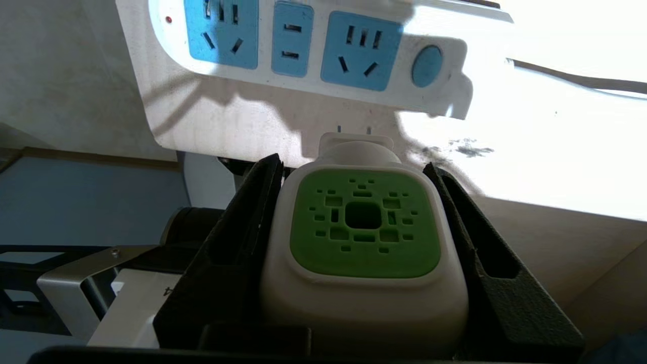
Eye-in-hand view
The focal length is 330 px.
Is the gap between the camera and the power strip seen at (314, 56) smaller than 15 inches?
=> Yep.
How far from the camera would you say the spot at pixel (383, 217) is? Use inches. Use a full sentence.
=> In this image, the depth of the spot at pixel (383, 217) is roughly 3.2 inches.
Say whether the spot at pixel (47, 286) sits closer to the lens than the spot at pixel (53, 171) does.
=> Yep.
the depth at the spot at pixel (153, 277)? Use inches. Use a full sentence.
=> From the lens, the spot at pixel (153, 277) is about 15.0 inches away.
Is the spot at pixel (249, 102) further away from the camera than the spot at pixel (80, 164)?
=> Nope.
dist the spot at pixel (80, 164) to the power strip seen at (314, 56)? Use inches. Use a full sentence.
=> The spot at pixel (80, 164) and the power strip seen at (314, 56) sit about 56.0 inches from each other.
